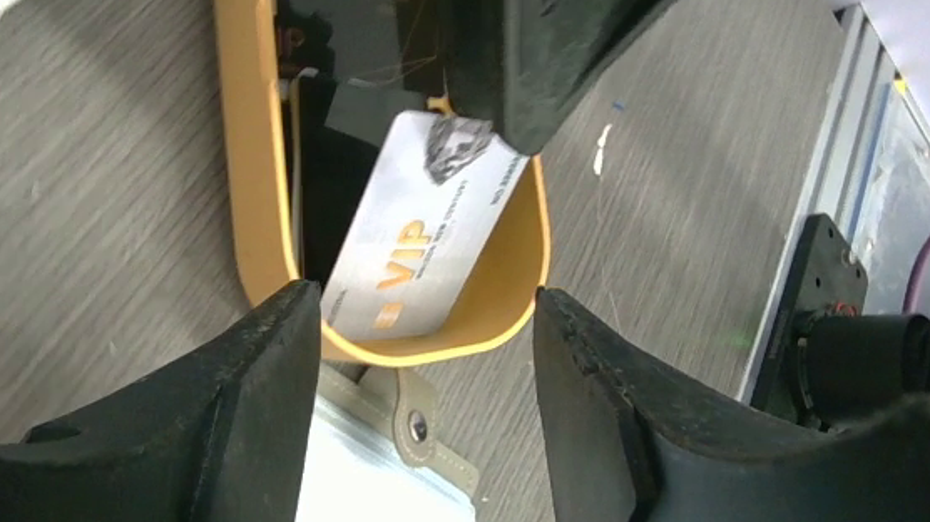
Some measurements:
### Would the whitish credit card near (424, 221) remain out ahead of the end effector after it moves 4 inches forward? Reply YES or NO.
NO

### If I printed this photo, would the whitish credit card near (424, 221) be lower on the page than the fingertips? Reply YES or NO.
NO

